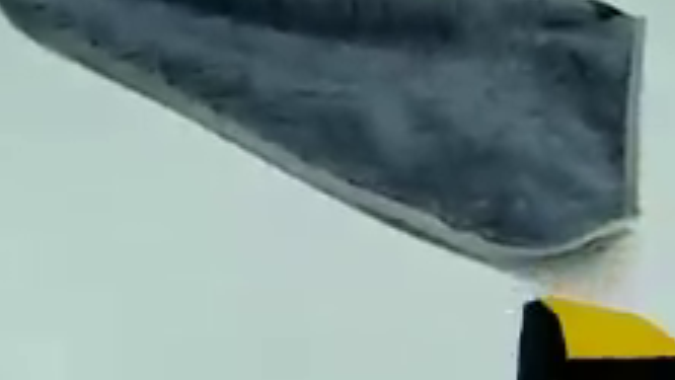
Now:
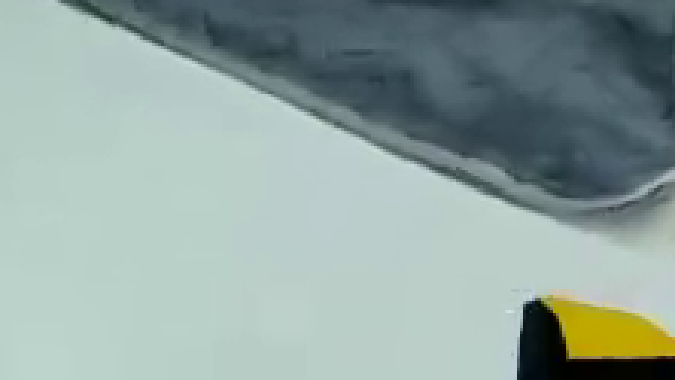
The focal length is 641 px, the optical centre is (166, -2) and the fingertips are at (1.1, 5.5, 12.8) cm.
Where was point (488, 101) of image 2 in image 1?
[433, 146]
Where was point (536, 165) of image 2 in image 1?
[474, 212]
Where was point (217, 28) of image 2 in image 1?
[172, 67]
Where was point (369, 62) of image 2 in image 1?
[319, 104]
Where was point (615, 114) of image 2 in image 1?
[561, 158]
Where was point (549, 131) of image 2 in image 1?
[492, 177]
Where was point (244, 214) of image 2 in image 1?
[190, 259]
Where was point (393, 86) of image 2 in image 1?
[341, 130]
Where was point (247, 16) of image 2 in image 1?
[202, 54]
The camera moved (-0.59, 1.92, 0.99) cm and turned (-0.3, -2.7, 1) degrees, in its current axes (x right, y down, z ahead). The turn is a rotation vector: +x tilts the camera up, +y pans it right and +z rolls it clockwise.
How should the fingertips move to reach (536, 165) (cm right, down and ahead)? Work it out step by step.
Same point in image 1: (474, 212)
Lens distortion: too large to triangulate
Depth by eye ≈ 21.4 cm
Right of the camera ≈ 14.4 cm
Down from the camera ≈ 6.5 cm
Offset = (right, down, depth) - fingertips = (14.4, 6.5, 21.4) - (1.1, 5.5, 12.8) = (13.3, 1.0, 8.6) cm
Is that point where the fingertips would close? no
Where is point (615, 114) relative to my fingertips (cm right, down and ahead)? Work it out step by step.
Same point in image 1: (561, 158)
Lens distortion: too large to triangulate
Depth by eye ≈ 24.4 cm
Right of the camera ≈ 21.1 cm
Down from the camera ≈ 5.4 cm
Offset = (right, down, depth) - fingertips = (21.1, 5.4, 24.4) - (1.1, 5.5, 12.8) = (20.0, -0.1, 11.6) cm
Is that point where the fingertips would close? no
